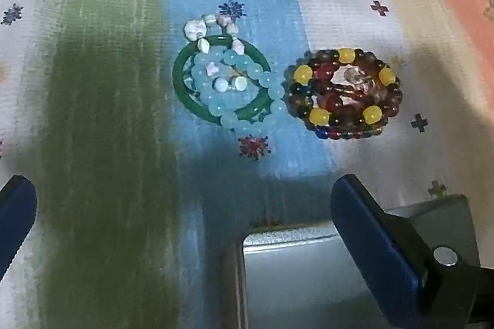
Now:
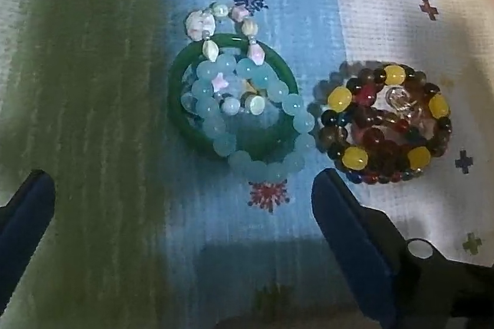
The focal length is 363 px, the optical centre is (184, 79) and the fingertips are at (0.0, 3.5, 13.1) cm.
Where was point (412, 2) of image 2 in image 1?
[364, 3]
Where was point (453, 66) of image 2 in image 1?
[404, 49]
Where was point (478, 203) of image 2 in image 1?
[437, 155]
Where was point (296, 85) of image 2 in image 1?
[269, 68]
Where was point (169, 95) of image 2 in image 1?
[174, 79]
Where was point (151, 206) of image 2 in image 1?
[165, 155]
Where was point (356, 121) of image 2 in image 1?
[320, 93]
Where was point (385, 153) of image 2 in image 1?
[345, 114]
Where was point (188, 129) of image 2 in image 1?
[189, 101]
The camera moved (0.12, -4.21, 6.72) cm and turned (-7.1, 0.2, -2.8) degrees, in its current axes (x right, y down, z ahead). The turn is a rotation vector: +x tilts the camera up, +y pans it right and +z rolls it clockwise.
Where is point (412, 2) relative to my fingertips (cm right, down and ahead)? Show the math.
Match in image 1: (364, 3)
Lens distortion: too large to triangulate
Depth ≈ 22.7 cm
Right of the camera ≈ 16.9 cm
Down from the camera ≈ -5.7 cm
Offset = (right, down, depth) - fingertips = (16.9, -5.7, 22.7) - (0.0, 3.5, 13.1) = (16.9, -9.2, 9.6) cm
If I closed now, would that point be between the fingertips? no
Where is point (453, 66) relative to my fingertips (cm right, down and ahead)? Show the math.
Match in image 1: (404, 49)
Lens distortion: large, but it mostly cancels out here
With the camera's turn undone = (404, 49) rotated by (7.1, -0.2, 2.8) degrees = (408, 14)
Parallax in y = 14 - 66 = -52 px
Pixels from centre = 14 - 79 = -65 px
Depth = (focal length * move down - pixels from centre * move ahead) / parallax = (363 * (-4.21) - (-65) * 6.72) / (-52) = (-1528.23 - (-436.8)) / (-52) = -1091.43 / (-52) = 21.0 cm
Right of the camera ≈ 19.5 cm
Down from the camera ≈ -0.9 cm
Offset = (right, down, depth) - fingertips = (19.5, -0.9, 21.0) - (0.0, 3.5, 13.1) = (19.5, -4.4, 7.9) cm
If I closed now, would that point be between the fingertips? no
